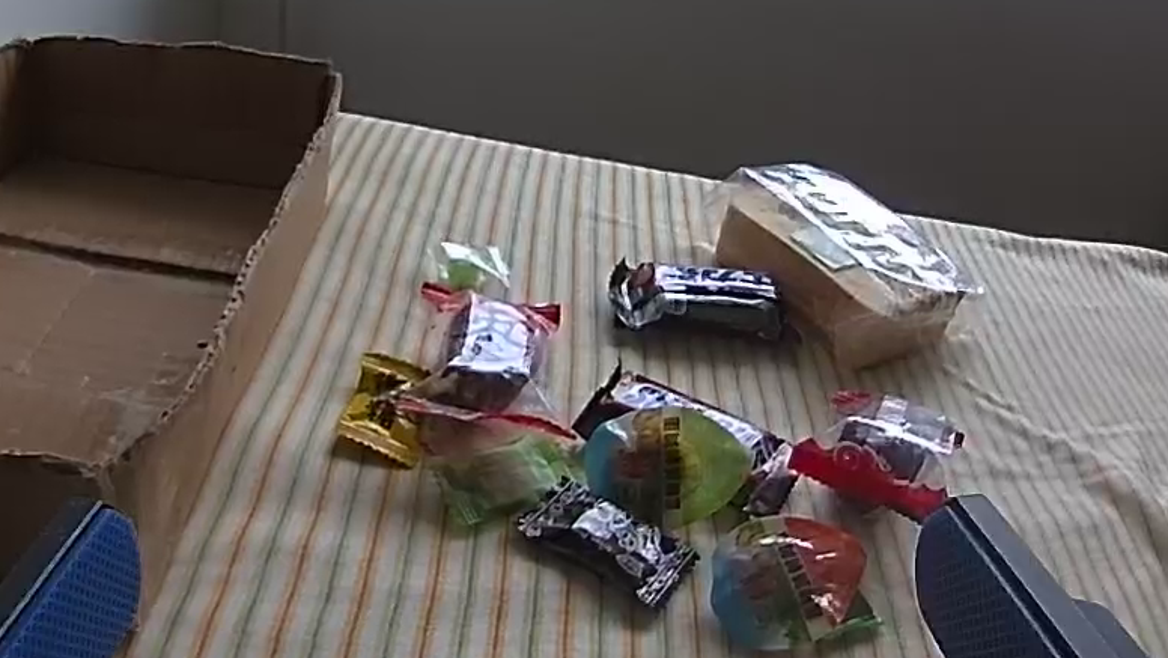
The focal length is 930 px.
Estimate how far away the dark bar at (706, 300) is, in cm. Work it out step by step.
Physical size ≈ 7.5 cm
Edge pixels: (606, 295), (785, 305)
Size in the image = √((785 - 606)² + (305 - 295)²) = 179 px
Distance = focal length × physical size / size in the image = 930 × 7.5 / 179 = 39.0 cm
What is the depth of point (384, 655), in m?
0.221
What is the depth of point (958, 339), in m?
0.405
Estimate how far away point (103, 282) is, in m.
0.333
